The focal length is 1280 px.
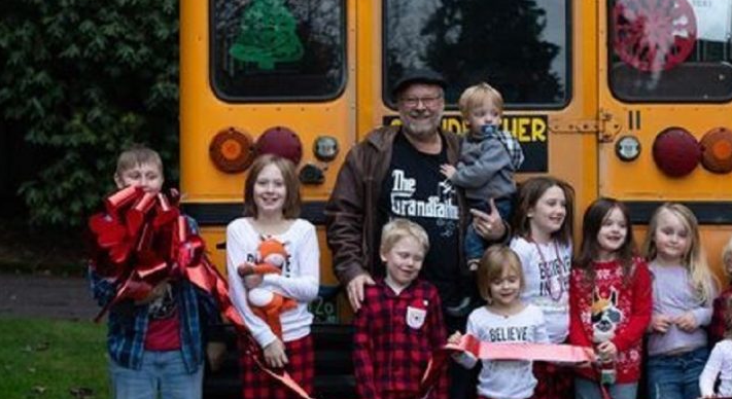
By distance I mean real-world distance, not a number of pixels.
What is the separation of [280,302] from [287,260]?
17 cm

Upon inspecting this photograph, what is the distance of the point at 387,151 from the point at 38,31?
500 inches

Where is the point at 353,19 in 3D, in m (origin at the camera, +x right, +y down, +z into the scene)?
(-0.05, -0.78, 5.56)

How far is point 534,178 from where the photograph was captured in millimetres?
5248

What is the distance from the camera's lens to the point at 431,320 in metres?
5.16

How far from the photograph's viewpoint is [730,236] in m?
5.43

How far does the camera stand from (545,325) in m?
5.16

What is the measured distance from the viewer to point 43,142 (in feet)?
56.1

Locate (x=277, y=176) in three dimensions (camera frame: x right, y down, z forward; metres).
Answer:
(-0.35, -0.09, 5.04)

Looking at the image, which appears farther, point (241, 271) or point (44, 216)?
point (44, 216)

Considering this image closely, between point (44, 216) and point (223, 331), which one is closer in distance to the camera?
point (223, 331)

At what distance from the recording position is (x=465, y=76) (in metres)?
5.61

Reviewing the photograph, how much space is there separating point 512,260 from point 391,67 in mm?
1131

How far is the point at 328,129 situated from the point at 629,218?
1.34 m

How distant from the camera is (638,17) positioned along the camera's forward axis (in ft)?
18.1

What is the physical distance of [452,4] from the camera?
18.3ft

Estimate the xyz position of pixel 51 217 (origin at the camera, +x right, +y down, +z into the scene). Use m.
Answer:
(-4.12, 0.24, 17.13)

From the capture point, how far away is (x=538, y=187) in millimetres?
5123

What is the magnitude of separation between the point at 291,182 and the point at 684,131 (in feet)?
5.65

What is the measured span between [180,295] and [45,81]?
40.7 feet
